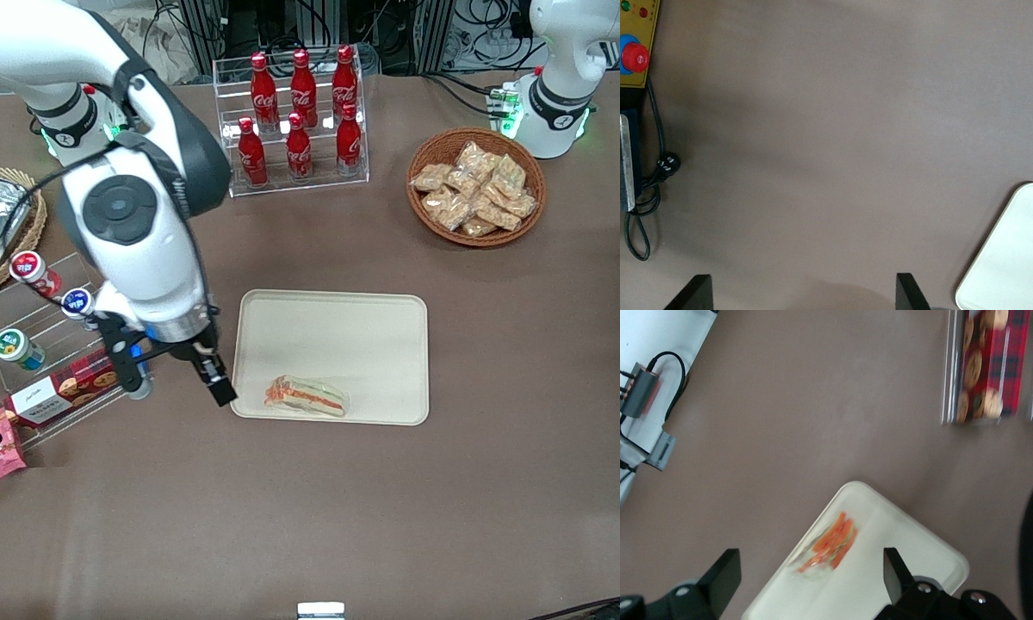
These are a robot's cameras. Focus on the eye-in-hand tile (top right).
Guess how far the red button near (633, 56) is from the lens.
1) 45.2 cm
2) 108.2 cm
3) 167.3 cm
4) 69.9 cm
1)
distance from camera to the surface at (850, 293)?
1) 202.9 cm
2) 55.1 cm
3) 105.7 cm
2)
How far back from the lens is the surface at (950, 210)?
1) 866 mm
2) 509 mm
2)
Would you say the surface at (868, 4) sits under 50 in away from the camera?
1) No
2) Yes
2)
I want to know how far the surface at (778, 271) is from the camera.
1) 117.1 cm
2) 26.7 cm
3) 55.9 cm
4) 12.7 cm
3)
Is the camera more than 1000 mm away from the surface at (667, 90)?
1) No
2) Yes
1)
